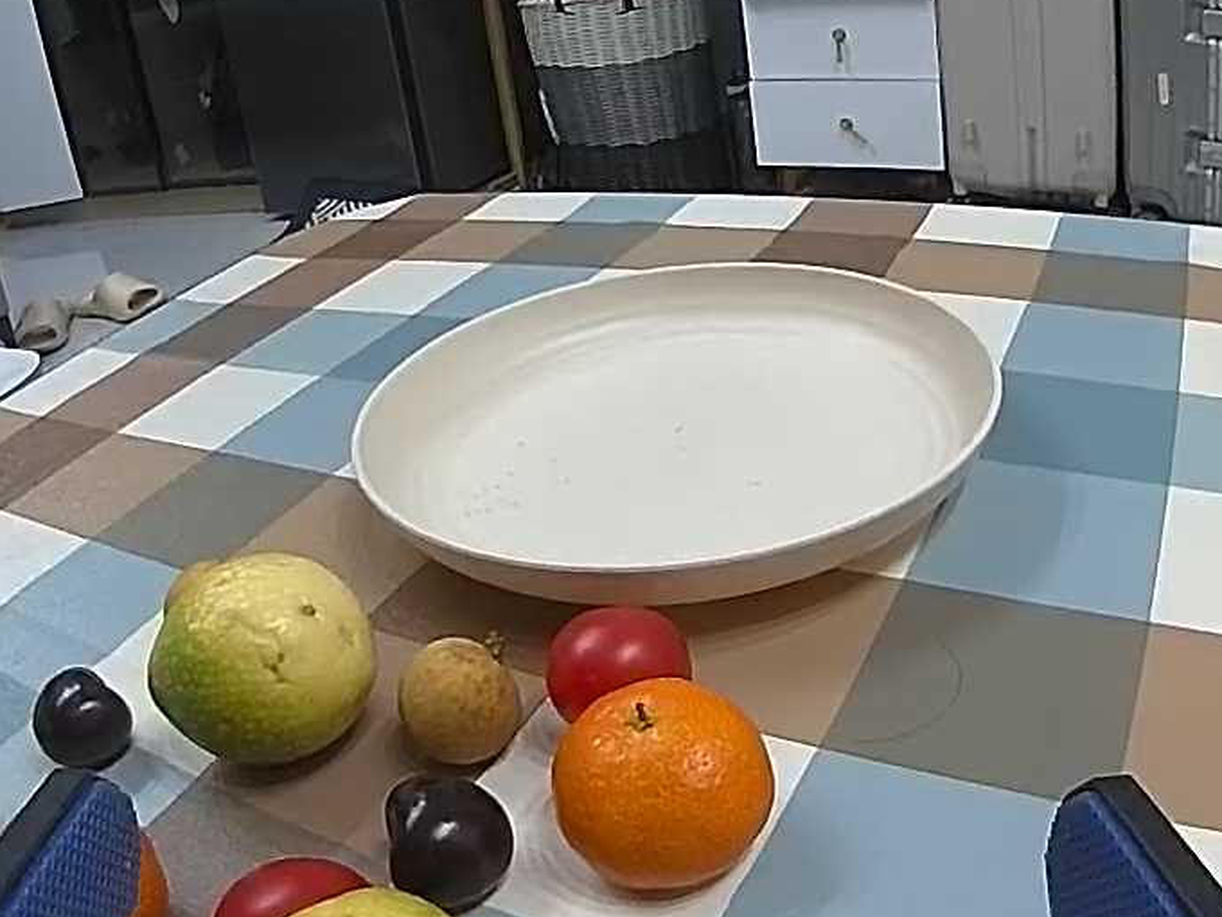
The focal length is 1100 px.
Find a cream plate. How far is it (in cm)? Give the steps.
Location: (726, 428)
Opposite edges: (354, 433), (985, 433)
Size in pixels = 985 - 354 = 631 px
Real size ≈ 20.1 cm
Depth = focal length × real size / size in pixels = 1100 × 20.1 / 631 = 35.0 cm
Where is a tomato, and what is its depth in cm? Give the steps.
Location: (608, 648)
Opposite edges: (546, 676), (677, 629)
Size in pixels = √((677 - 546)² + (676 - 629)²) = 139 px
Real size ≈ 3.1 cm
Depth = focal length × real size / size in pixels = 1100 × 3.1 / 139 = 24.5 cm
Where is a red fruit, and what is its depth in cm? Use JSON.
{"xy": [268, 883], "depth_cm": 19.0}
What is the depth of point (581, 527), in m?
0.33
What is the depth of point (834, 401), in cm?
37.3
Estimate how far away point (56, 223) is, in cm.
321.3
